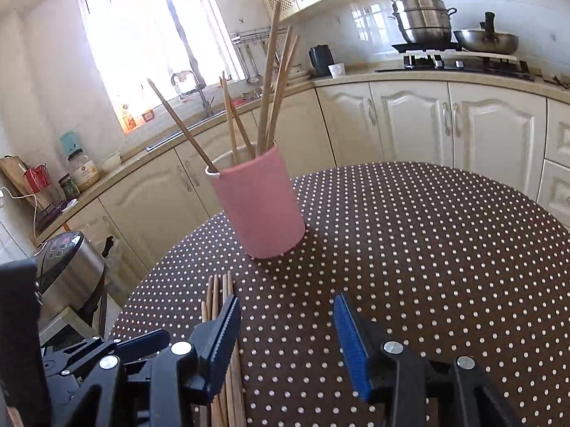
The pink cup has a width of 0.08 m.
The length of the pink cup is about 0.12 m.
